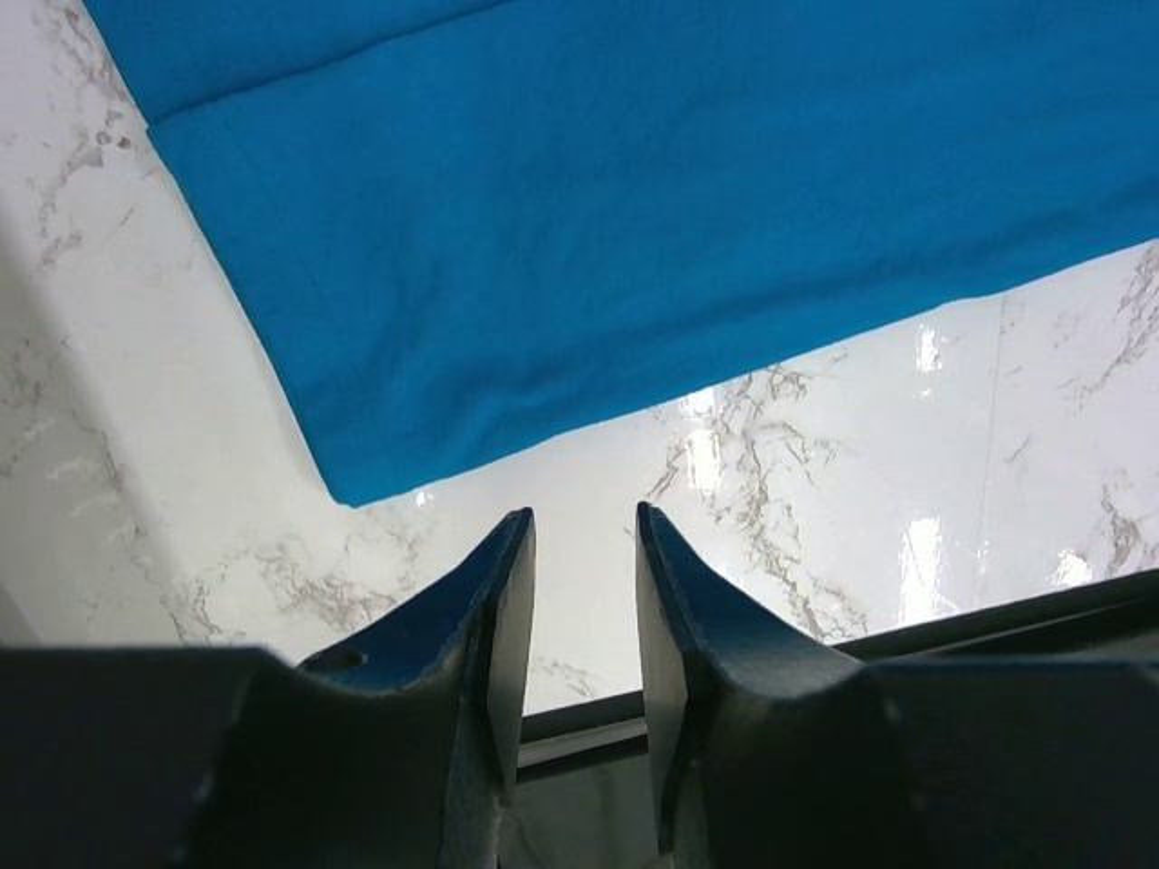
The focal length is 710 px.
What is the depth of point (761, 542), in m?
0.28
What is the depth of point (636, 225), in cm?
22.0
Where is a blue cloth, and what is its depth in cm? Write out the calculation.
Pixel: (509, 225)
Opposite edges: (216, 251), (1111, 251)
Size in the image = 1111 - 216 = 895 px
Real size ≈ 29.5 cm
Depth = focal length * real size / size in the image = 710 * 29.5 / 895 = 23.4 cm
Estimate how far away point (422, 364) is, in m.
0.23
